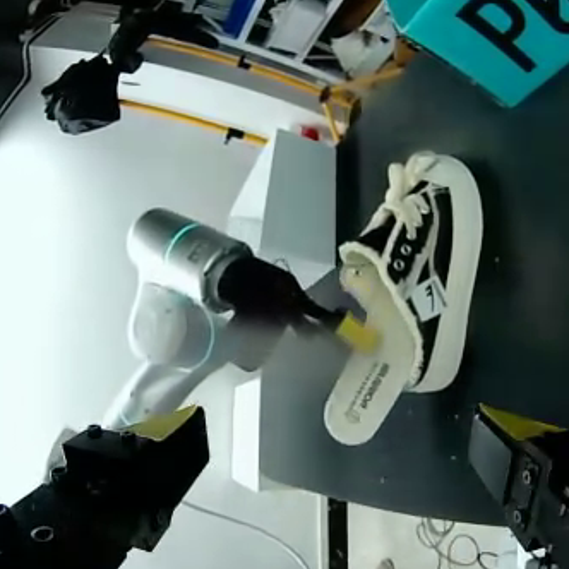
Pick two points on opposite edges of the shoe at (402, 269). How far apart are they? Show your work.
Actual span ≈ 13.4 cm
Opposite edges: (341, 259), (473, 281)
Span in pixels = √((473 − 341)² + (281 − 259)²) = 134 px
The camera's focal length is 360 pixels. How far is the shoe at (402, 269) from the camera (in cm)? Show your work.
Depth = focal length × actual span ÷ span in pixels = 360 × 13.4 ÷ 134 = 36.0 cm
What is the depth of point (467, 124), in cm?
39.3
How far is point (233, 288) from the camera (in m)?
0.386
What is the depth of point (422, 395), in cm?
38.1
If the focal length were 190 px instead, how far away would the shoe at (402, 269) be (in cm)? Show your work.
Depth = focal length × actual span ÷ span in pixels = 190 × 13.4 ÷ 134 = 19.0 cm
